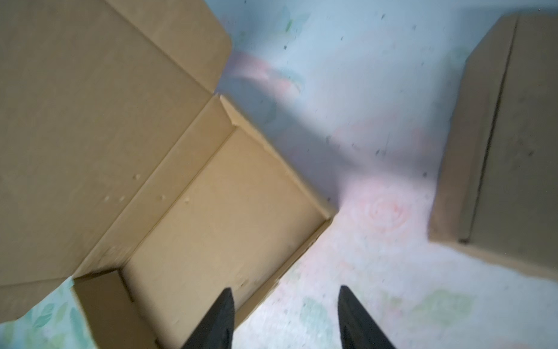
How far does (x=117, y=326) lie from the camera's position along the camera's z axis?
0.802 ft

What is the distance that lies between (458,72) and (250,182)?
9.49 inches

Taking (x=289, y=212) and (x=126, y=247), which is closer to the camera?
(x=289, y=212)

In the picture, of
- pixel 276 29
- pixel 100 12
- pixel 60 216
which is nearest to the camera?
pixel 100 12

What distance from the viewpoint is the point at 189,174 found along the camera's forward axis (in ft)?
0.872

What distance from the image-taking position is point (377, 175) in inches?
8.25

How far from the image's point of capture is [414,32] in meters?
0.217

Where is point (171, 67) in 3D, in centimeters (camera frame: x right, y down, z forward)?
(-9.0, -8.4, 17.5)

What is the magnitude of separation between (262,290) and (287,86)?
0.739 ft

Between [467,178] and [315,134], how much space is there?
0.137 meters

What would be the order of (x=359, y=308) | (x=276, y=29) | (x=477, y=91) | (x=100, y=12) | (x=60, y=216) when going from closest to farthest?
(x=359, y=308) < (x=100, y=12) < (x=477, y=91) < (x=60, y=216) < (x=276, y=29)

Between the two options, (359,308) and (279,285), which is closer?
(359,308)

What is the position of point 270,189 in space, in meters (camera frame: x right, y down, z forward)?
(-0.009, 0.018, 0.241)

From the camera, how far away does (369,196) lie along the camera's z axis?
8.23 inches

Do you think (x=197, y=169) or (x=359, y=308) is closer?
(x=359, y=308)

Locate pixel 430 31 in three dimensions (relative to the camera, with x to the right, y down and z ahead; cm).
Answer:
(15.7, -13.9, 21.3)

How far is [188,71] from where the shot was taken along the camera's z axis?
0.187m

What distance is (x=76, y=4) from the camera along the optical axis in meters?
0.122

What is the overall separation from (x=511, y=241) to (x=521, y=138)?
67 millimetres

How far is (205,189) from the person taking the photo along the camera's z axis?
26.7cm

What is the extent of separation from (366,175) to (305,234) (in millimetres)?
89

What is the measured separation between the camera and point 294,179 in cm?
23.2

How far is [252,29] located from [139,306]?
0.381 meters
